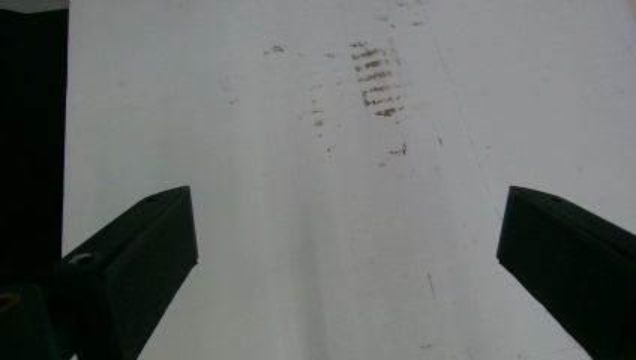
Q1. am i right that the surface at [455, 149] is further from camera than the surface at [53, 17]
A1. no

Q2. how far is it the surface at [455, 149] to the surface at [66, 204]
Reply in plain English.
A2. ~0.283 m

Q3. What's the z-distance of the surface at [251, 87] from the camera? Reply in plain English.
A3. Around 0.256 m.

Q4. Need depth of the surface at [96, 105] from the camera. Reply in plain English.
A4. I'd say 0.243 m.

